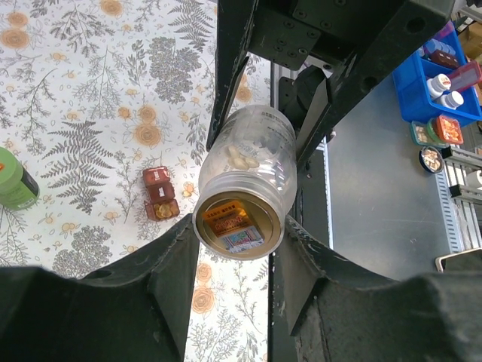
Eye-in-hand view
- Gripper needs to go left or right to reach the green bottle?
= left
- depth of the green bottle
Answer in centimeters. Just the number.
= 35.6
